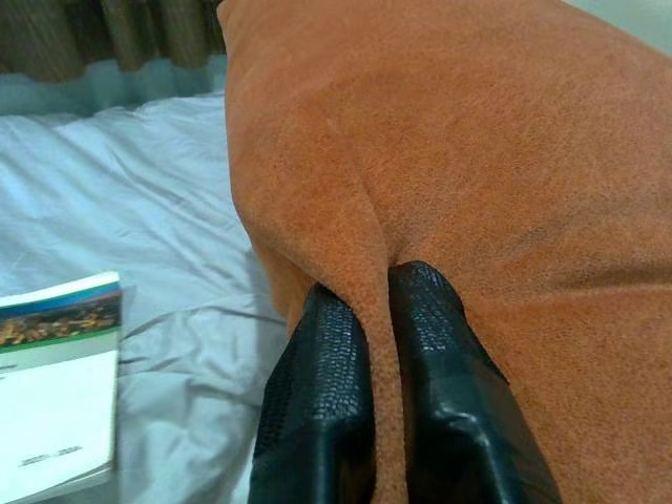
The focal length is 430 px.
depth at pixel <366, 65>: 13.5 cm
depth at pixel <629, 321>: 9.7 cm
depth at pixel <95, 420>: 31.0 cm
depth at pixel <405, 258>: 9.9 cm
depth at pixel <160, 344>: 39.1 cm
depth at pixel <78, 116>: 89.7 cm
